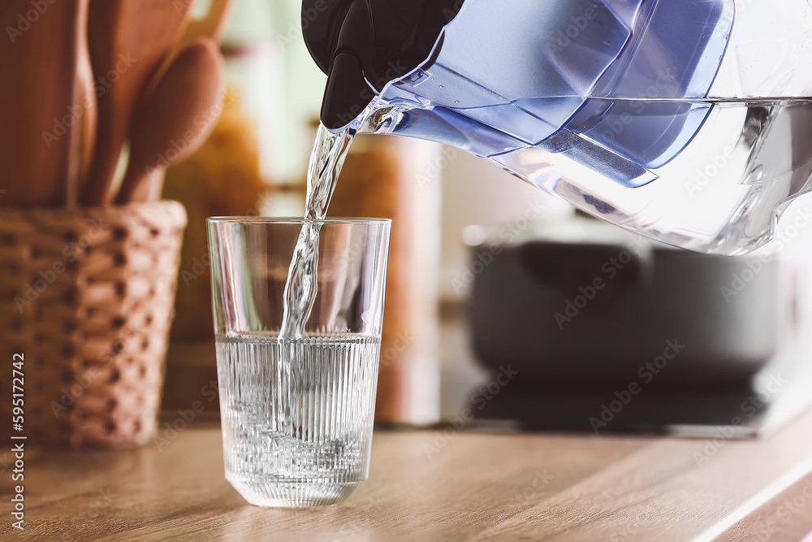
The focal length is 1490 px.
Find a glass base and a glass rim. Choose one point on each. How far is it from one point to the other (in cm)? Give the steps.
Glass base: at (295, 493), depth ≈ 64.5 cm
Glass rim: at (294, 221), depth ≈ 64.0 cm
Difference across the image ≈ 11.8 cm
Depth difference = 64.5 - 64.0 = 0.5 cm
Straight-line distance = √(difference across the image² + depth difference²) = √(11.8² + 0.5²) = 11.8 cm
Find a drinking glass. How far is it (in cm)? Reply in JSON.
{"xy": [303, 369], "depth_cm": 63.8}
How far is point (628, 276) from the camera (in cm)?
83.7
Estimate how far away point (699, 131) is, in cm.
64.1
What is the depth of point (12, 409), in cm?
77.3
